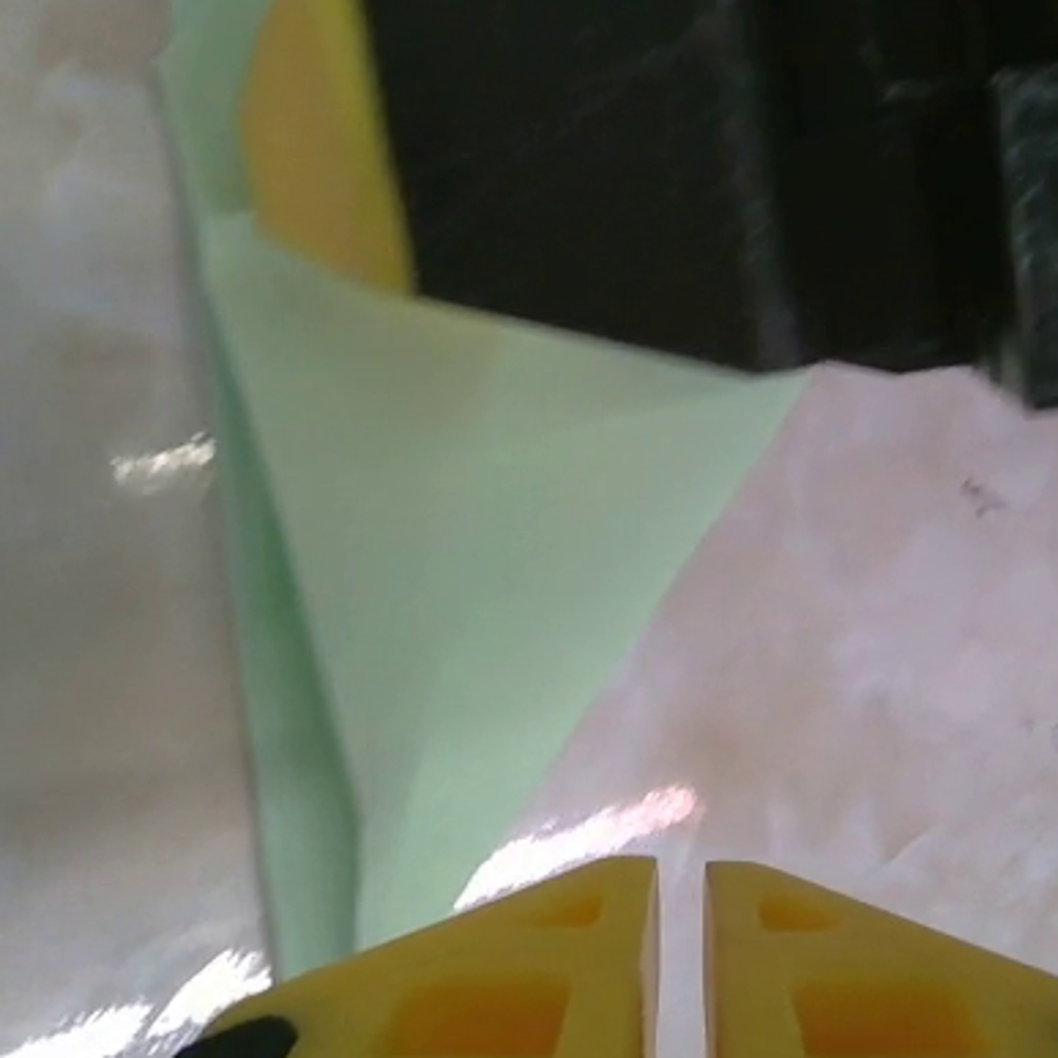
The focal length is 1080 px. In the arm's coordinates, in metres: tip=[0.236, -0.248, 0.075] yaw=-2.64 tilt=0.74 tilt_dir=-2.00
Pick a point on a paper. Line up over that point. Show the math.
Paper: pixel (422, 564)
Going straight down, the gripper lands at: (407, 756)
Offset right in the picture ≈ 0.001 m
Offset up in the picture ≈ 0.025 m
Picture right, in the arm's axes = (cos(yaw), sin(yaw)) = (cos(-2.64), sin(-2.64)) = (-0.877, -0.481)
Picture up, in the arm's axes = (-sin(yaw), cos(yaw)) = (0.481, -0.877)
Move = offset right × picture right + offset up × picture up = 0.001 × (-0.877, -0.481) + 0.025 × (0.481, -0.877) = (0.011, -0.022) m
Goal = tip + move = (0.236, -0.248) + (0.011, -0.022) = (0.247, -0.270) m
Distance to move = √(0.011² + (-0.022)²) = 0.025 m
Lined up before moving (within 0.02 m)? 0.025 ≥ 0.02, so no
